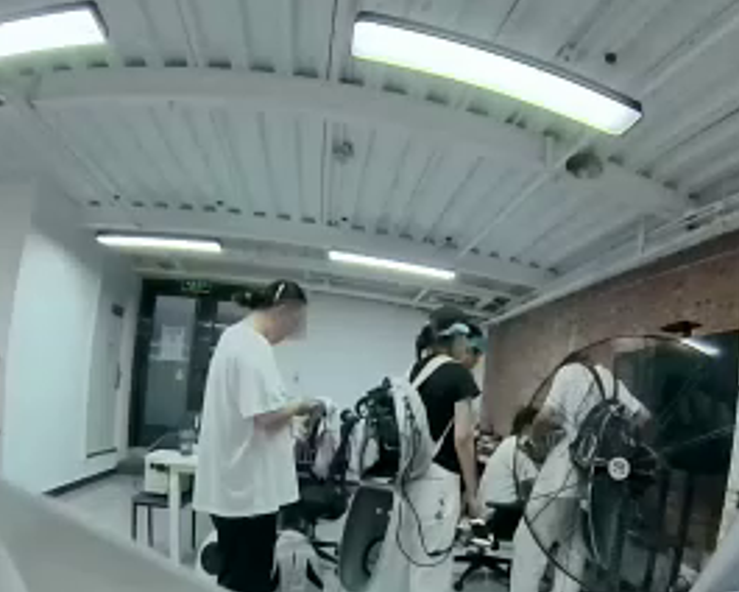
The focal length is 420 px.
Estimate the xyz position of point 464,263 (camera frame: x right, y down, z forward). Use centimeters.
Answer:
(96.9, -35.6, 443.8)

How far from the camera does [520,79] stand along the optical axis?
5.437 feet

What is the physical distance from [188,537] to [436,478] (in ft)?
7.575

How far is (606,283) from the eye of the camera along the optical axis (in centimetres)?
339.8

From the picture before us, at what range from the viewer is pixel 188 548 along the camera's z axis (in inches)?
98.93

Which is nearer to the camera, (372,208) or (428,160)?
(428,160)

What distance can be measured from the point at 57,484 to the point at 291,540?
10.695ft

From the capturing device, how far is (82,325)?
4.256 m

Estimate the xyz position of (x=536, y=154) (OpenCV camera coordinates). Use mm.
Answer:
(961, -888, 2497)

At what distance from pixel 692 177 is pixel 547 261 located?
1.972 meters

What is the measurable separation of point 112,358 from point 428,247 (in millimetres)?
3951

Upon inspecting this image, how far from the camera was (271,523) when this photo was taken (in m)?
1.438

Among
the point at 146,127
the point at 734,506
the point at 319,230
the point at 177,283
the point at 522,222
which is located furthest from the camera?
the point at 177,283

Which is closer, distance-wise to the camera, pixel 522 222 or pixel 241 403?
pixel 241 403

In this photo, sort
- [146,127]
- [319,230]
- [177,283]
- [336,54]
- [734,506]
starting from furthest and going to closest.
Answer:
[177,283], [319,230], [146,127], [336,54], [734,506]

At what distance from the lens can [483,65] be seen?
1640mm

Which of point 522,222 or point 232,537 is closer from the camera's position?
point 232,537

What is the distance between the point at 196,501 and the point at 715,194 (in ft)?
11.462

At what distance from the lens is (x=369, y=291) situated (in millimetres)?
4920

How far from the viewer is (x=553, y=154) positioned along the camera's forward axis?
8.229 ft

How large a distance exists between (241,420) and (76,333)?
377.9 cm

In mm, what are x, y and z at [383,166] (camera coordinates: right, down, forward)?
(89, -957, 3235)

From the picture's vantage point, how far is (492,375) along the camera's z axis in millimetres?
5325
